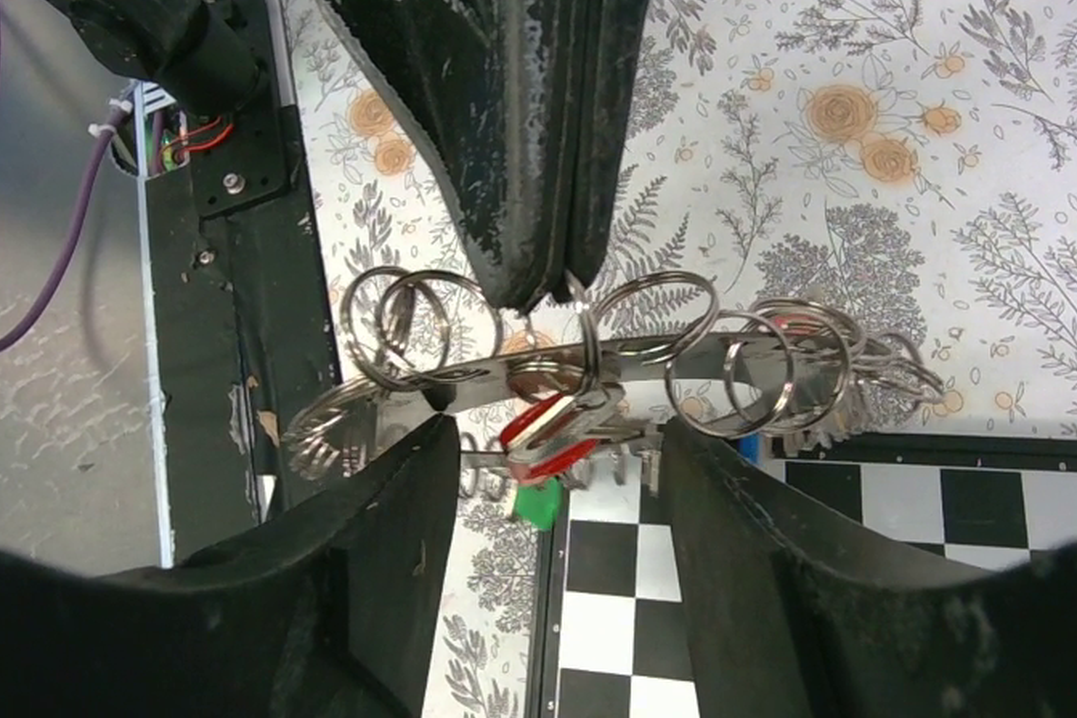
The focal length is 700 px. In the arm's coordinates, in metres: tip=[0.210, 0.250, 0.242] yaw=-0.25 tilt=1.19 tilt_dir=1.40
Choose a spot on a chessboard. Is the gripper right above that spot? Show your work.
Chessboard: pixel (984, 500)
Where the gripper would land: (651, 510)
Offset right in the picture ≈ 0.158 m
Offset up in the picture ≈ 0.000 m
Picture right, in the arm's axes = (cos(yaw), sin(yaw)) = (cos(-0.25), sin(-0.25)) = (0.969, -0.247)
Picture up, in the arm's axes = (-sin(yaw), cos(yaw)) = (0.247, 0.969)
Move = offset right × picture right + offset up × picture up = 0.158 × (0.969, -0.247) + 0.000 × (0.247, 0.969) = (0.153, -0.039) m
Goal = tip + move = (0.210, 0.250) + (0.153, -0.039) = (0.363, 0.211) m
Distance to move = √(0.153² + (-0.039)²) = 0.158 m
Lined up (within 0.02 m)? 0.158 ≥ 0.02, so no
